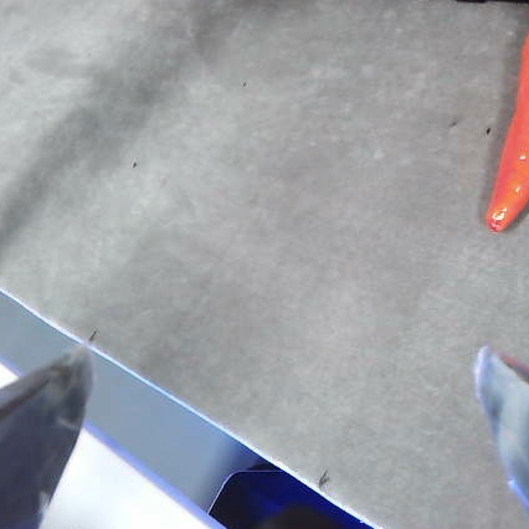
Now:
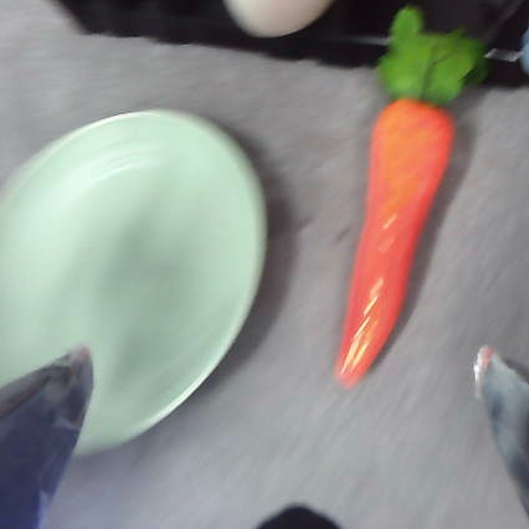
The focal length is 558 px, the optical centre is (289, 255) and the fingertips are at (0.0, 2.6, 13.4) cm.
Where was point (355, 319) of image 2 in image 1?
[503, 184]
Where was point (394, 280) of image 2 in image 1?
out of view
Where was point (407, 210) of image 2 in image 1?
out of view
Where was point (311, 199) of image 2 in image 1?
[461, 104]
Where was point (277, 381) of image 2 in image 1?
[431, 236]
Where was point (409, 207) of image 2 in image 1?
out of view
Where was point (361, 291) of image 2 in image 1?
[509, 163]
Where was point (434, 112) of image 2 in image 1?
out of view
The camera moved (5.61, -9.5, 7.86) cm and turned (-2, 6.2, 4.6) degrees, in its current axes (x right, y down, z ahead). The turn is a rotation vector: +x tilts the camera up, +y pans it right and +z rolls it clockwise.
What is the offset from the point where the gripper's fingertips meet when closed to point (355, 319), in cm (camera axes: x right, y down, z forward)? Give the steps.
In image 1: (503, 184)
Lens distortion: small
Corrected for the turn = (503, 184) rotated by (2, -6.2, -4.6) degrees = (430, 153)
Shift in y = 153 - 319 = -166 px
Pixels from centre = 153 - 255 = -102 px
Depth = (focal length * move down - pixels from centre * move ahead) / shift = (558 * (-9.5) - (-102) * 7.86) / (-166) = (-5301 - (-801.72)) / (-166) = -4499.28 / (-166) = 27.1 cm
Right of the camera = (x - centre x) * depth / focal length = (355 - 289) * 27.1 / 558 = 3.2 cm
Down from the camera = (y - centre y) * depth / focal length = (319 - 255) * 27.1 / 558 = 3.1 cm
Offset = (right, down, depth) - fingertips = (3.2, 3.1, 27.1) - (0.0, 2.6, 13.4) = (3.2, 0.5, 13.7) cm
Would closing now pinch that exact spot? no
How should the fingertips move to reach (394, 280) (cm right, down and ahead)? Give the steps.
In image 1: out of view, so can't triangulate
Depth: about 27.0 cm
Right of the camera = (x - centre x) * depth / focal length = (394 - 289) * 27.0 / 558 = 5.1 cm
Down from the camera = (y - centre y) * depth / focal length = (280 - 255) * 27.0 / 558 = 1.2 cm
Offset = (right, down, depth) - fingertips = (5.1, 1.2, 27.0) - (0.0, 2.6, 13.4) = (5.1, -1.4, 13.6) cm
Would closing now pinch that exact spot? no
